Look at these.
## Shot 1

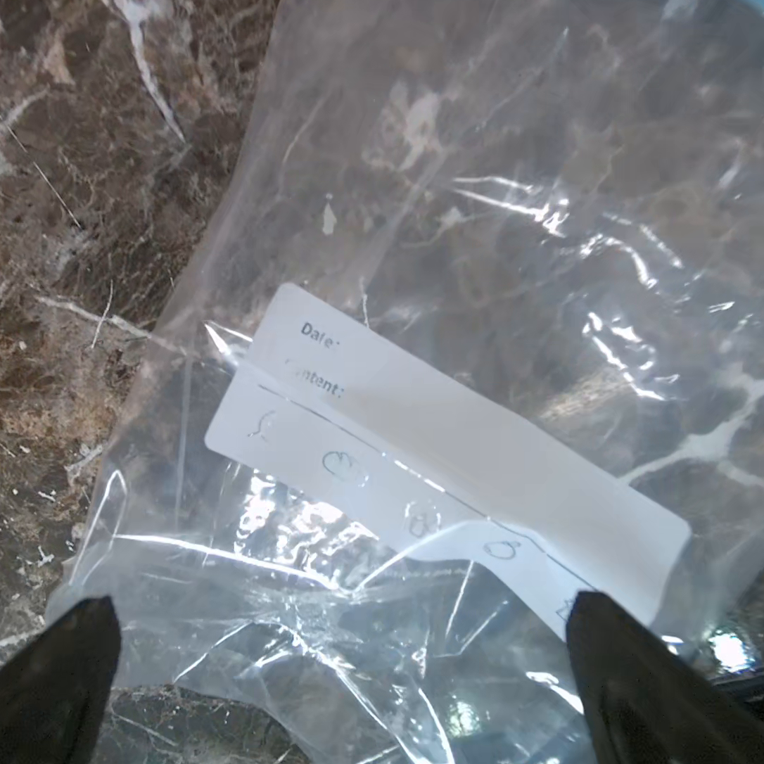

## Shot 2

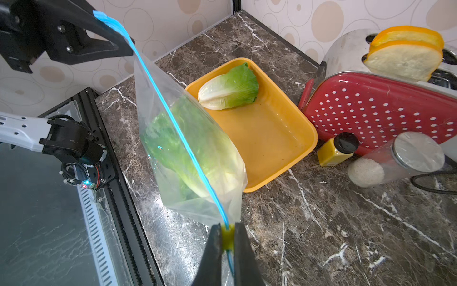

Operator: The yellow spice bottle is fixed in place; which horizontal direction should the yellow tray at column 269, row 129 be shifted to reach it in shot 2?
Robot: right
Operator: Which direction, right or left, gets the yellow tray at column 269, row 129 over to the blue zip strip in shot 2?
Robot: left
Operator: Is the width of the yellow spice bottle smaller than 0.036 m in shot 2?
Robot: no
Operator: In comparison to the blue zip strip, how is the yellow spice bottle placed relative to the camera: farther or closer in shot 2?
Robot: farther
